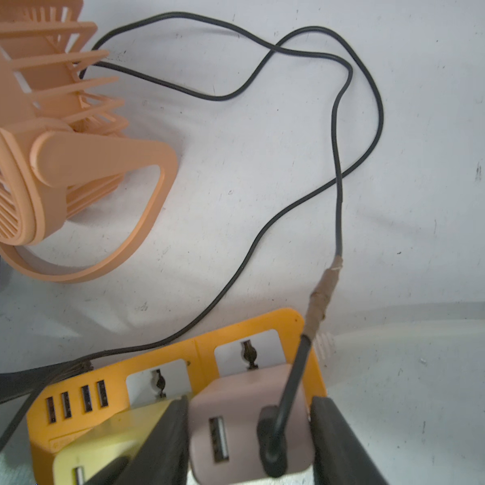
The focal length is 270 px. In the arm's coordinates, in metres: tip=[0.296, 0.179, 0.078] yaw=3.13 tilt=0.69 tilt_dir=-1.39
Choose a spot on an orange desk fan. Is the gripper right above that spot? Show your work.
Orange desk fan: at (18, 147)
Where the gripper would land: (242, 408)
Gap right in the image ≈ -0.079 m
Gap up in the image ≈ 0.085 m
Image right, in the arm's axes = (cos(yaw), sin(yaw)) = (cos(3.13), sin(3.13)) = (-1.000, 0.012)
Image up, in the arm's axes = (-sin(yaw), cos(yaw)) = (-0.012, -1.000)
Move = gap right * image right + gap up * image up = -0.079 * (-1.000, 0.012) + 0.085 * (-0.012, -1.000) = (0.078, -0.086) m
Target = tip + move = (0.296, 0.179) + (0.078, -0.086) = (0.374, 0.093) m
Length of the move = sqrt(0.078^2 + (-0.086)^2) = 0.116 m
Lined up (within 0.02 m)? 0.116 >= 0.02, so no
